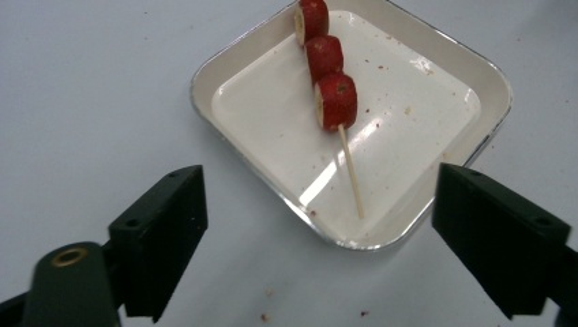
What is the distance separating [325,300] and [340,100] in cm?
10.2

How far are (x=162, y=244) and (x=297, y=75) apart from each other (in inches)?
5.98

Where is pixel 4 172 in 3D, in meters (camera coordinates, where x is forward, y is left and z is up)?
(0.174, 0.168, -0.005)

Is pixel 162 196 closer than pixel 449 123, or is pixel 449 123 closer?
pixel 162 196

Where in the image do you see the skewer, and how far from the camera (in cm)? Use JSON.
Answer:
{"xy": [326, 75], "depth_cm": 17.0}

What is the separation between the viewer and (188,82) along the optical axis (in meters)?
0.199

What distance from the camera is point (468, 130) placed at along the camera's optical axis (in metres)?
0.178

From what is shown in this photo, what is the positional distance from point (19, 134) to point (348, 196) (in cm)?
20.6

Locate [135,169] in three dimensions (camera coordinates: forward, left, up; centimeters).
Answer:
(17.3, 9.0, -0.3)

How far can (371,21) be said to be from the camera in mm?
216

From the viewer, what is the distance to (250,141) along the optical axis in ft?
0.580

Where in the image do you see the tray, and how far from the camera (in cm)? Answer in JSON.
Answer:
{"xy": [239, 52], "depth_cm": 19.2}

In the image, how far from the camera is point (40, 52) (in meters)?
0.213

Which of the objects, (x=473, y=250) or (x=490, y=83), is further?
(x=490, y=83)

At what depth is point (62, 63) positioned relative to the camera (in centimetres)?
20.8

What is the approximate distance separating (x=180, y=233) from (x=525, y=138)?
20.1cm

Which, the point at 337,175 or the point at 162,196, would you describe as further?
the point at 337,175

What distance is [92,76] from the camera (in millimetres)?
203

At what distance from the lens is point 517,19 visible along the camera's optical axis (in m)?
0.221
